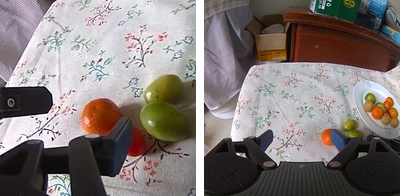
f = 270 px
Looking at this photo, what's the depth of pixel (36, 8) in centimetres? Just the number. 54.7
Quick one: depth of pixel (141, 162) in centimetres? Just the number. 19.2
How far does pixel (3, 61) lie from the point of view of this shot in centimetres? Just the number. 63.8
Which is the more faraway one, pixel (51, 101) or pixel (174, 5)? pixel (174, 5)
Can you tell how far pixel (153, 158) is from the camera in centimetres? Just the number. 18.7
How far apart are pixel (3, 61) and pixel (36, 8) in real space, point to point in centimetres? Just the number. 16.9
